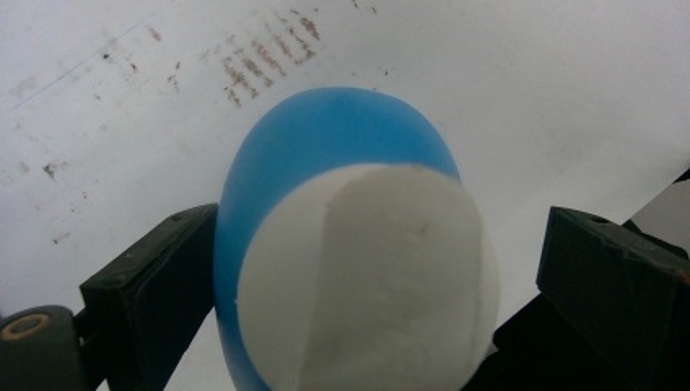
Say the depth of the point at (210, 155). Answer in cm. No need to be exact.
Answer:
22 centimeters
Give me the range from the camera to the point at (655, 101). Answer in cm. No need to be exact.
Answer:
26 centimeters
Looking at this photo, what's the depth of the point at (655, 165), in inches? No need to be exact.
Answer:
10 inches
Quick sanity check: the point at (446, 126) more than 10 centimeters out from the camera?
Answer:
yes
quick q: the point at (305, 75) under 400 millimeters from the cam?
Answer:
yes
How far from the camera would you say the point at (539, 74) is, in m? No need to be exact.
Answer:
0.25 meters
